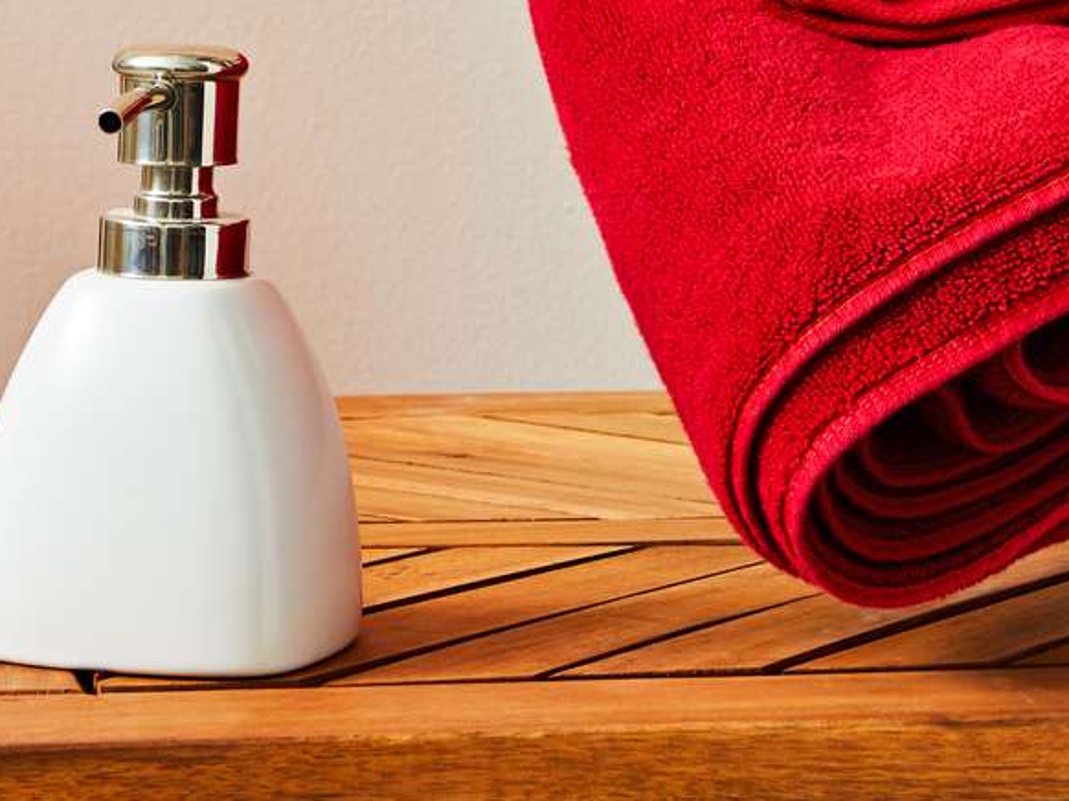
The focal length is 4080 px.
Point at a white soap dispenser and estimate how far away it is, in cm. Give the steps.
Location: (166, 430)
Endpoints: (149, 667), (188, 46)
Span in pixels = sqrt((188 - 149)^2 + (667 - 46)^2) = 622 px
Real span ≈ 16.1 cm
Depth = focal length * real span / span in pixels = 4080 * 16.1 / 622 = 105.6 cm
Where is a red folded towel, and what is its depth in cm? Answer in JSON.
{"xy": [998, 164], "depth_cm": 101.7}
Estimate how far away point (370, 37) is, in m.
1.632
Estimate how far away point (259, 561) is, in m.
1.059
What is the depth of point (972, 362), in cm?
100.0
